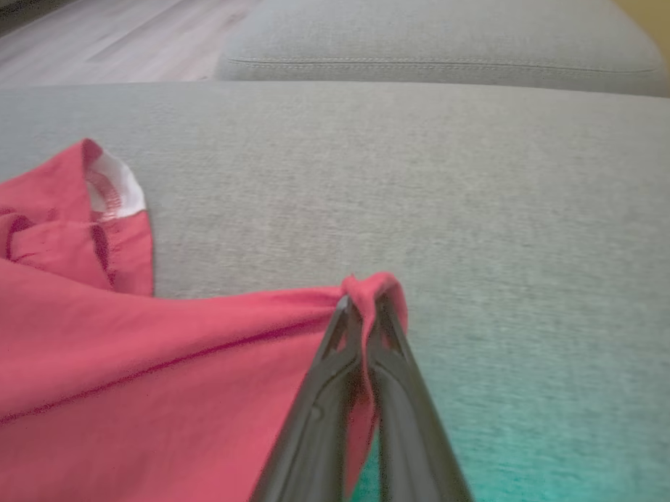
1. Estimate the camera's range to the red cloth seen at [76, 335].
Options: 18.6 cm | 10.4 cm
10.4 cm
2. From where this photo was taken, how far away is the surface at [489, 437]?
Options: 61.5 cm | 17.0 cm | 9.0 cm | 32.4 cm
9.0 cm
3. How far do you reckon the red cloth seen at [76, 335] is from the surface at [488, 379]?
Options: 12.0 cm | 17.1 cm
12.0 cm
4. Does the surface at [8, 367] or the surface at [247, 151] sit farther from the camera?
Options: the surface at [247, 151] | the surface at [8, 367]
the surface at [247, 151]
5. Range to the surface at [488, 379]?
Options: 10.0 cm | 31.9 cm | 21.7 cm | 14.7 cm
10.0 cm
